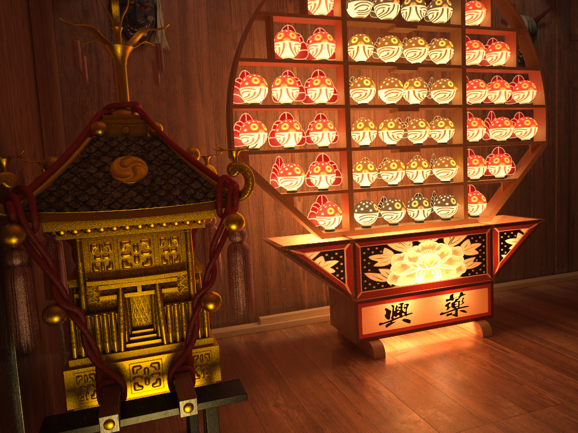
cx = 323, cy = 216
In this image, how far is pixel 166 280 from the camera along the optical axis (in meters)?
1.32

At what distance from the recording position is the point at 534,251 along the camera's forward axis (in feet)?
12.9

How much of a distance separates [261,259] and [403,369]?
45.8 inches

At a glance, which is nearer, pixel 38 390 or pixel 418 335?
pixel 38 390

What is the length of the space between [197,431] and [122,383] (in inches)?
25.3

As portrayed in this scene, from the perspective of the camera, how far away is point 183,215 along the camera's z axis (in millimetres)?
1290

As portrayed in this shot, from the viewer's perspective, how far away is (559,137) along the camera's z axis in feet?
12.8

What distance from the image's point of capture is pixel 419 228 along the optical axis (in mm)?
2806

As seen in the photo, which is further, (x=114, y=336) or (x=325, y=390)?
(x=325, y=390)

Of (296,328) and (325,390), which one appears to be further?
(296,328)

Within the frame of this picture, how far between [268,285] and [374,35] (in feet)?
5.81

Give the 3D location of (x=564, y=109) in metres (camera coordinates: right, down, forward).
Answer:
(1.89, -0.84, 3.91)

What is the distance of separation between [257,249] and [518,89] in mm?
1867

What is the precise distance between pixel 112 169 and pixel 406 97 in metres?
1.89

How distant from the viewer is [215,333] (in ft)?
9.68

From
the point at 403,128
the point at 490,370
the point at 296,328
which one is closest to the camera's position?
the point at 490,370

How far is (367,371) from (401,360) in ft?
0.70

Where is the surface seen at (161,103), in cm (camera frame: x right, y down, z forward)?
(-93, -65, 285)

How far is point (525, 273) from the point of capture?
12.9 ft

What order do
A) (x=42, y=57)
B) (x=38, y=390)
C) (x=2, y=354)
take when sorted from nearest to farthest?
(x=2, y=354) → (x=38, y=390) → (x=42, y=57)

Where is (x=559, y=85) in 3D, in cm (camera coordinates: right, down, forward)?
(182, -102, 387)

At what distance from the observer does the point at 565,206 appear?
4.00 meters

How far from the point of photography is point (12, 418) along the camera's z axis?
1.20 meters
